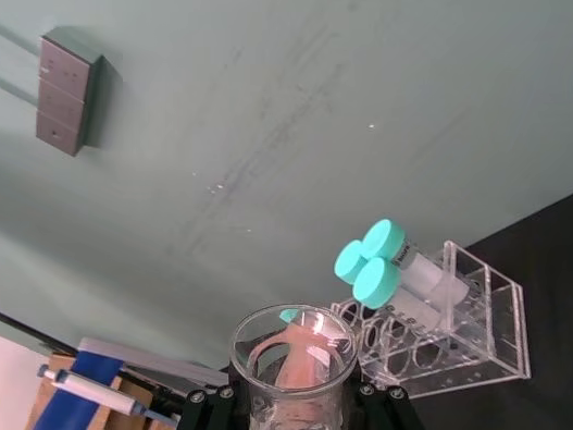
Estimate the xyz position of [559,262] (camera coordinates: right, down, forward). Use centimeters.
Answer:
(20.1, 3.5, 32.7)

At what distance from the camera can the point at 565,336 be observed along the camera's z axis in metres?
0.298

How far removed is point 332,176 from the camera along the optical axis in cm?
79.0

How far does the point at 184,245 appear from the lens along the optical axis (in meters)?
1.098

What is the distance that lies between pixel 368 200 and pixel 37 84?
68.0 centimetres

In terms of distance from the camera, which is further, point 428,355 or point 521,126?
point 521,126

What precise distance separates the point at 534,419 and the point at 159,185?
0.813m

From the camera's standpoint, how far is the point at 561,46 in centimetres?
53.6

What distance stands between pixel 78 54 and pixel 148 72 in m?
0.115

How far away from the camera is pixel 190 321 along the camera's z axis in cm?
145.0

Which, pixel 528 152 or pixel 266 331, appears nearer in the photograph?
pixel 266 331

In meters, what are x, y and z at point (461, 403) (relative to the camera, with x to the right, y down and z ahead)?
(0.134, 0.145, 0.340)

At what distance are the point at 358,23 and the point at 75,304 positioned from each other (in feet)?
4.979

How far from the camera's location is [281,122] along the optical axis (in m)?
0.726

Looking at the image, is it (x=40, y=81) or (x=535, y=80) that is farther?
(x=40, y=81)

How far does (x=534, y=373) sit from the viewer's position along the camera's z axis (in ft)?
0.996

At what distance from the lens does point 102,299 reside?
1510mm
